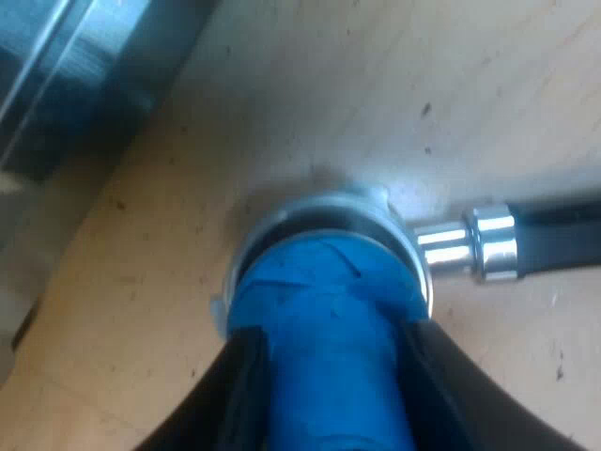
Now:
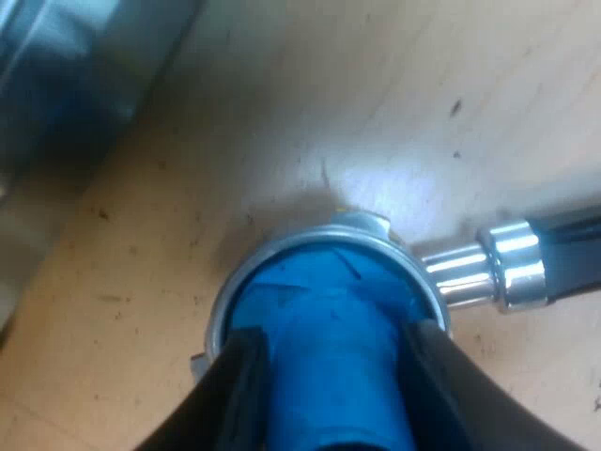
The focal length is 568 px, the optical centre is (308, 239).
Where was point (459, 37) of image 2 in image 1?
[427, 48]
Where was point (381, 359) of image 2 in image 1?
on the gripper
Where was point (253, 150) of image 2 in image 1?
[250, 148]
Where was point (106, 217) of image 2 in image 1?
[123, 208]
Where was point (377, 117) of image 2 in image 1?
[358, 118]
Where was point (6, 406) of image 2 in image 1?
[32, 378]
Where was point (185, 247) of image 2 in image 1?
[192, 234]
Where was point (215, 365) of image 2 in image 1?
on the gripper
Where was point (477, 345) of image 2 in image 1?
[451, 318]
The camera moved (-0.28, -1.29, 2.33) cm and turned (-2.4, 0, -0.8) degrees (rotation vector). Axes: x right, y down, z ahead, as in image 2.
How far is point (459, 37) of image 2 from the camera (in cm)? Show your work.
Match in image 1: (427, 48)
Lens distortion: small
Corrected for the turn = (427, 48) rotated by (2.4, 0, 0.8) degrees = (432, 23)
Disparity in x = 432 - 459 = -27 px
Pixels from centre = 432 - 308 = 124 px
Depth = (focal length * move right - pixels from centre * move ahead) / disparity = (568 * (-0.28) - 124 * 2.33) / (-27) = (-159.04 - 288.92) / (-27) = -447.96 / (-27) = 16.6 cm
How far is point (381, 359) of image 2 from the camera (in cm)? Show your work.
Match in image 1: it moves with the camera, so can't triangulate
Depth by eye ≈ 10.0 cm
